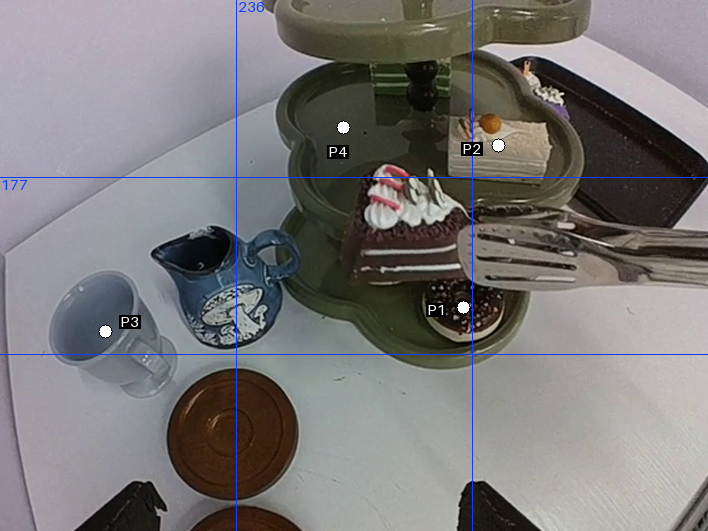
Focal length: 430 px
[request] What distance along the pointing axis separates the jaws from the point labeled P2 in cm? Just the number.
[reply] 18.8
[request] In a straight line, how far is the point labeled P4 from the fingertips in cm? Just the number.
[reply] 28.5
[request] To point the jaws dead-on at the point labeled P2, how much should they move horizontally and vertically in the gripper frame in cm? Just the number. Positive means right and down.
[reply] (+11.4, -6.7)
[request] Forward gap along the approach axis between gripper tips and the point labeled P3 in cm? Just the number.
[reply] 22.8
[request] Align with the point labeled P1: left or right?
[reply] right
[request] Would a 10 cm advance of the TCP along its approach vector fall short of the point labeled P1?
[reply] Yes.
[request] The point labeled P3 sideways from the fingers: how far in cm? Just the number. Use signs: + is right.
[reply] -18.0
